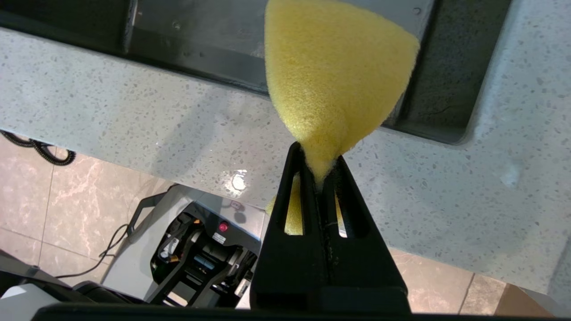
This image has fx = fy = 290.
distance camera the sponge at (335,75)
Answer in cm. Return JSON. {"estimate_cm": 11.5}
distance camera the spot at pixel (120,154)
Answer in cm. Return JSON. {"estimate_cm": 28.8}
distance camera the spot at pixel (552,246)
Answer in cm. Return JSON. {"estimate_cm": 24.4}
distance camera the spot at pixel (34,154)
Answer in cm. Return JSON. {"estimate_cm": 135.0}
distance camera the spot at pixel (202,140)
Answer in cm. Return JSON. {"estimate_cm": 27.3}
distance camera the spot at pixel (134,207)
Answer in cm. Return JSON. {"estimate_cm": 128.1}
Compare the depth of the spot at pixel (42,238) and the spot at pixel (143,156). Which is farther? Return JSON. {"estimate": "spot at pixel (42,238)"}
